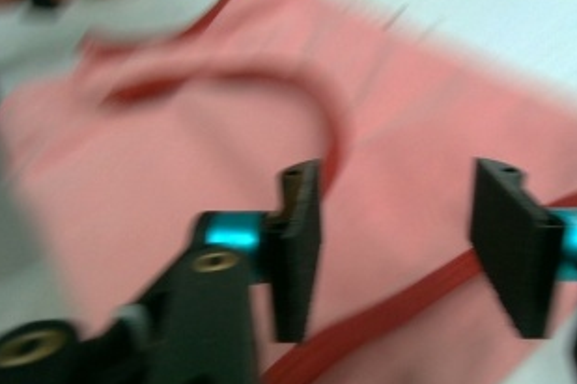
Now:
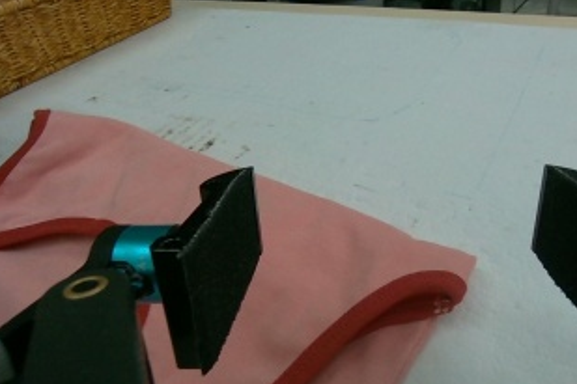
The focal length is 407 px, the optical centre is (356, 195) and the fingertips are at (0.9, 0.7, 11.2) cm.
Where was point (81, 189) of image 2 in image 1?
[274, 43]
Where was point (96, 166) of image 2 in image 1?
[286, 24]
